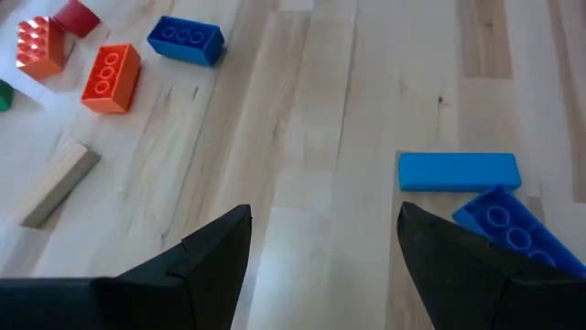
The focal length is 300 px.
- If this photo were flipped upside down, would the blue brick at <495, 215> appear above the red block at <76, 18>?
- yes
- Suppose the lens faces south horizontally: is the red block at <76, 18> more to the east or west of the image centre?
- east
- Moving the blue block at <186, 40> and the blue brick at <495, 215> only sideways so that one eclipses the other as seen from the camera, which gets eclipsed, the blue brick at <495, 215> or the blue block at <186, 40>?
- the blue block
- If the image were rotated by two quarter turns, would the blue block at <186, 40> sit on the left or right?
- right
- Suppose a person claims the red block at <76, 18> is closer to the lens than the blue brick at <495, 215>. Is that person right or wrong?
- wrong
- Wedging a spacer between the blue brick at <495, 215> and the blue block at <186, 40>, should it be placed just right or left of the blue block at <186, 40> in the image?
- right
